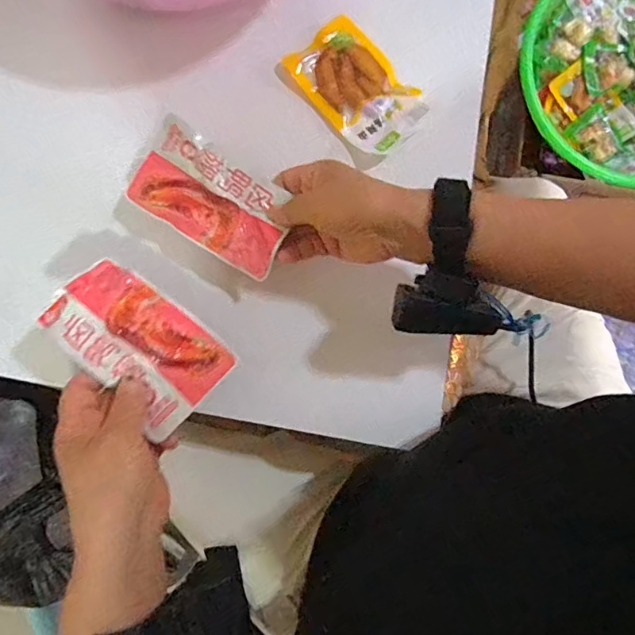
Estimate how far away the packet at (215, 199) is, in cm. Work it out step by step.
Opposite edges: (145, 156), (281, 243)
True span ≈ 12.9 cm
Span in the image = sqrt((281 - 145)^2 + (243 - 156)^2) = 161 px
Focal length ≈ 500 px
Distance from the camera = focal length * true span / span in the image = 500 * 12.9 / 161 = 40.1 cm
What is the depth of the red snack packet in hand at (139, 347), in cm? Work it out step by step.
Opposite edges: (73, 278), (198, 405)
True span ≈ 13.0 cm
Span in the image = sqrt((198 - 73)^2 + (405 - 278)^2) = 178 px
Distance from the camera = focal length * true span / span in the image = 500 * 13.0 / 178 = 36.5 cm
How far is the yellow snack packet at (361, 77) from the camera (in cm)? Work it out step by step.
Opposite edges: (311, 41), (406, 137)
True span ≈ 12.4 cm
Span in the image = sqrt((406 - 311)^2 + (137 - 41)^2) = 135 px
Distance from the camera = focal length * true span / span in the image = 500 * 12.4 / 135 = 45.9 cm
